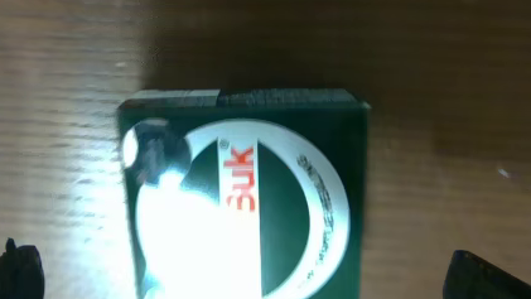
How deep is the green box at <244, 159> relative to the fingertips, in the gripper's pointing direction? 14 millimetres
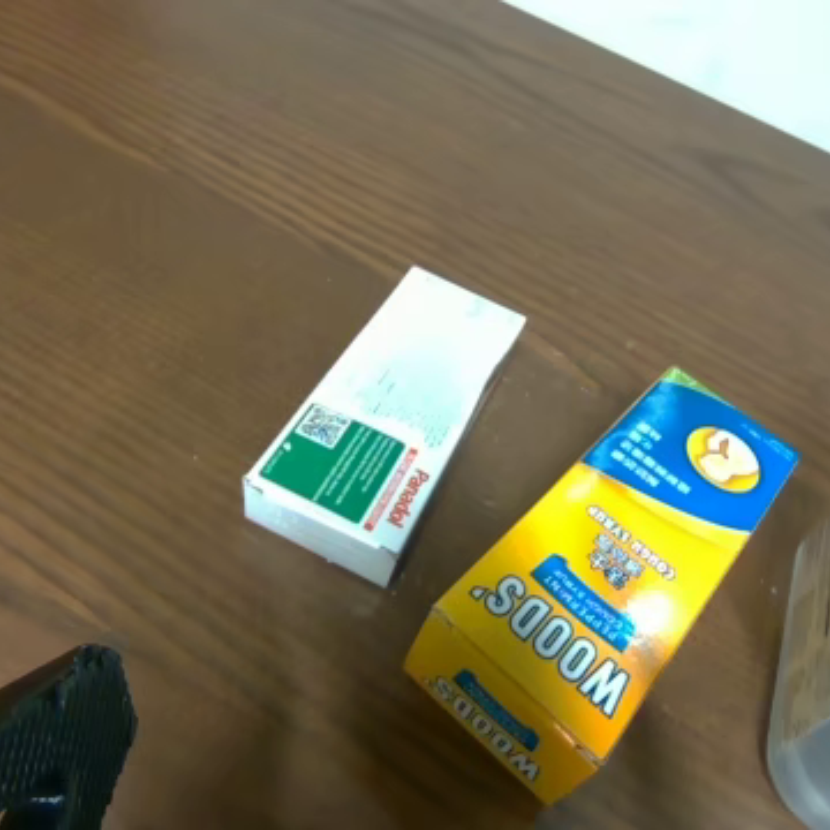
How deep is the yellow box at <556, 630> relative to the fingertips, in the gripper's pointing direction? 82 millimetres
